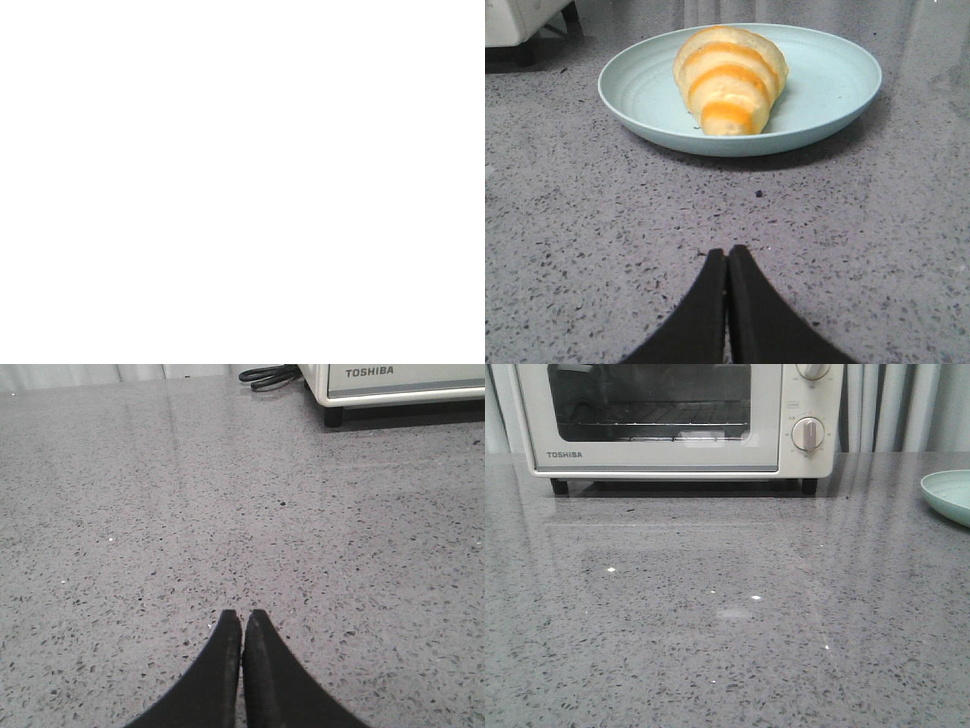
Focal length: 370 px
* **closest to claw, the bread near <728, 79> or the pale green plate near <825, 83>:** bread
